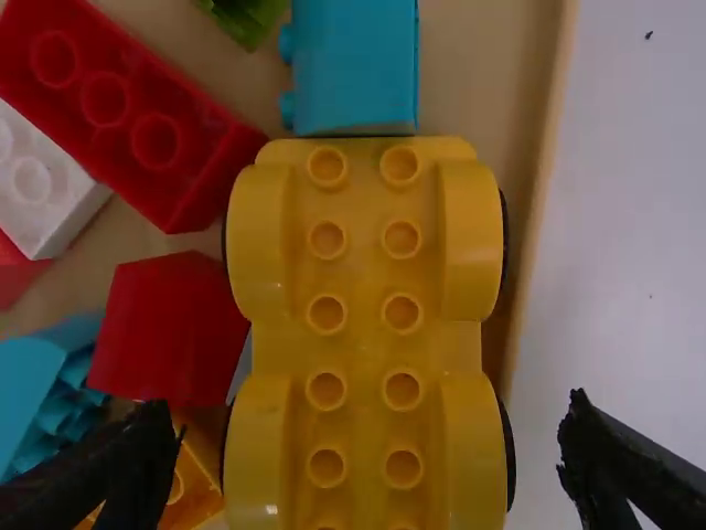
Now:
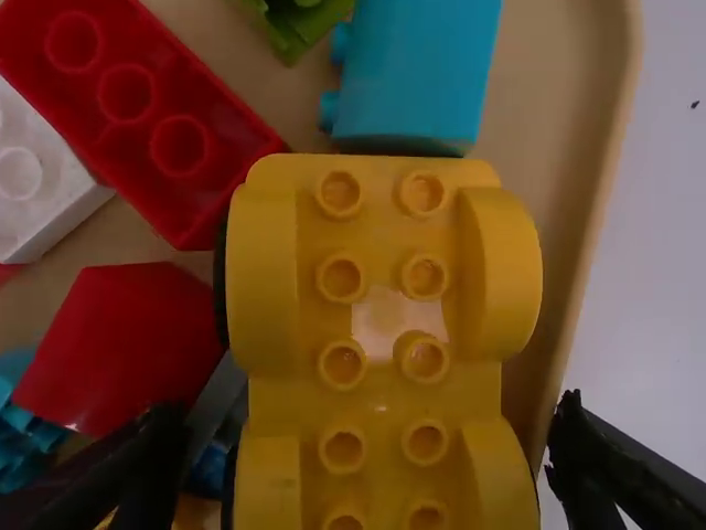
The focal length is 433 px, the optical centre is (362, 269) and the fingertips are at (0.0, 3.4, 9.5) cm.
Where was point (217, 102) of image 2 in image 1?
[183, 98]
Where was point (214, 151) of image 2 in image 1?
[186, 143]
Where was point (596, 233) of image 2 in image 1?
[545, 179]
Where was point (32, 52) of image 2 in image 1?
[23, 75]
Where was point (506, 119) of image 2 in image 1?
[456, 84]
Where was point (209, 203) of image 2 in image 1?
[187, 190]
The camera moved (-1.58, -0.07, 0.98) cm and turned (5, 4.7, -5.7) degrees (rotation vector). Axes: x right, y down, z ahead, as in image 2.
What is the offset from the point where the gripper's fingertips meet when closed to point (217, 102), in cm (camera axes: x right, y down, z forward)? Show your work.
Match in image 1: (183, 98)
Lens distortion: small
With the camera's turn undone = (183, 98) rotated by (-5, -4.7, 5.7) degrees = (163, 117)
Parallax in x = 163 - 217 = -54 px
Pixels from centre = 163 - 362 = -199 px
Depth = (focal length · move right - pixels from centre · move ahead) / parallax = (433 · (-1.58) - (-199) · 0.98) / (-54) = (-684.14 - (-195.02)) / (-54) = -489.12 / (-54) = 9.1 cm
Right of the camera = (x - centre x) · depth / focal length = (217 - 362) · 9.1 / 433 = -3.0 cm
Down from the camera = (y - centre y) · depth / focal length = (102 - 269) · 9.1 / 433 = -3.5 cm
From the fingertips = (right, down, depth) - fingertips = (-3.0, -3.5, 9.1) - (0.0, 3.4, 9.5) = (-3.0, -6.9, -0.4) cm
If I closed now, would that point be between the fingertips? no
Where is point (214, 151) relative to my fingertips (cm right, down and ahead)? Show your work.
Match in image 1: (186, 143)
Lens distortion: small
With the camera's turn undone = (186, 143) rotated by (-5, -4.7, 5.7) degrees = (160, 161)
Parallax in x = 160 - 214 = -54 px
Pixels from centre = 160 - 362 = -202 px
Depth = (focal length · move right - pixels from centre · move ahead) / parallax = (433 · (-1.58) - (-202) · 0.98) / (-54) = (-684.14 - (-197.96)) / (-54) = -486.18 / (-54) = 9.0 cm
Right of the camera = (x - centre x) · depth / focal length = (214 - 362) · 9.0 / 433 = -3.1 cm
Down from the camera = (y - centre y) · depth / focal length = (151 - 269) · 9.0 / 433 = -2.5 cm
From the fingertips = (right, down, depth) - fingertips = (-3.1, -2.5, 9.0) - (0.0, 3.4, 9.5) = (-3.1, -5.9, -0.5) cm
If I closed now, would that point be between the fingertips? no
